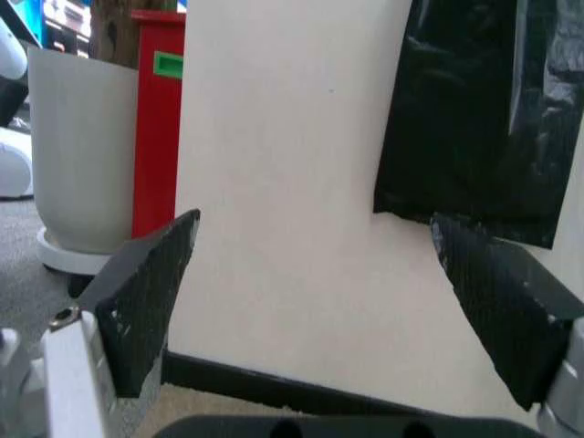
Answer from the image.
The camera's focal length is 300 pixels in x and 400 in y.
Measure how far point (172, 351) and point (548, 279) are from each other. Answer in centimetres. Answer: Roughly 62.3 cm.
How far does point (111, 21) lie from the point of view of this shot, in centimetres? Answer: Roughly 77.2 cm.
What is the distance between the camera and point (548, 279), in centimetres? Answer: Roughly 8.1 cm.
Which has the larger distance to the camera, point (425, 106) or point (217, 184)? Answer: Point (217, 184).
